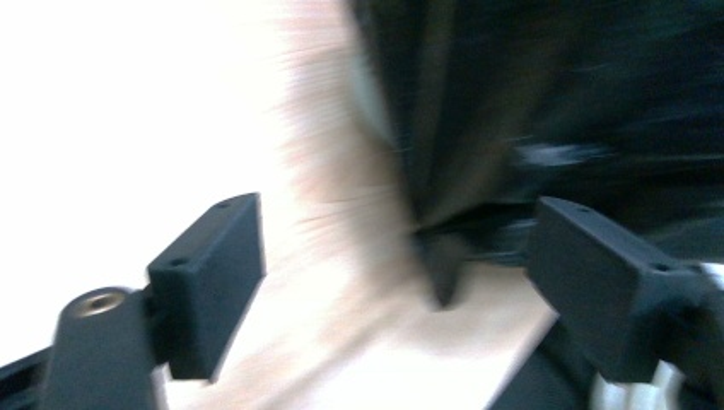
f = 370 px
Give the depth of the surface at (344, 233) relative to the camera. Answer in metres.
About 0.197m
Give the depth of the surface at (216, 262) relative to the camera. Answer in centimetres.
About 7.4cm
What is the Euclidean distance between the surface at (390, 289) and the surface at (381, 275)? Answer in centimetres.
About 0.8cm
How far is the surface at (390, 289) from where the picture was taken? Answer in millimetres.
About 186mm
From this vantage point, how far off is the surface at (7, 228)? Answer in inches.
About 5.7in
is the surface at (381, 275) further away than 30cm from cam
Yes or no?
No
